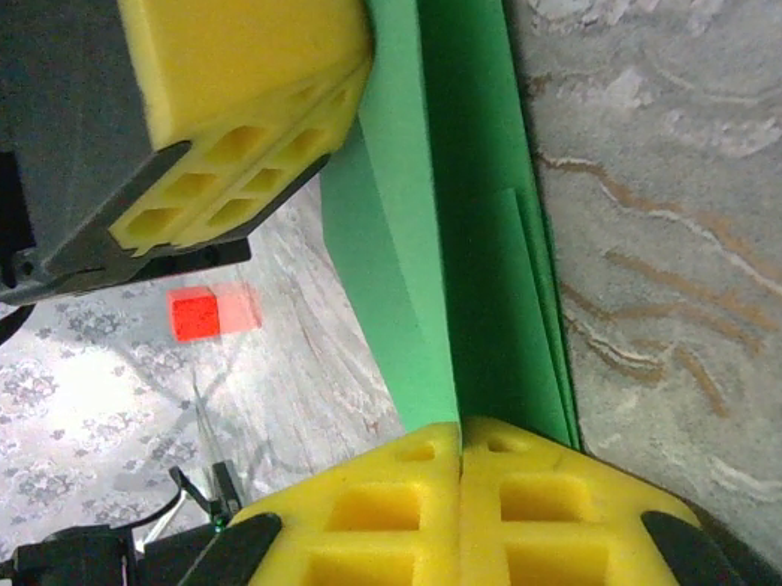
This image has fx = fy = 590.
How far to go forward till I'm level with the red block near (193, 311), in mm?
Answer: around 285 millimeters
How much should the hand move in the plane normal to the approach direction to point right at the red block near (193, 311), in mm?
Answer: 189 millimeters left and 162 millimeters down
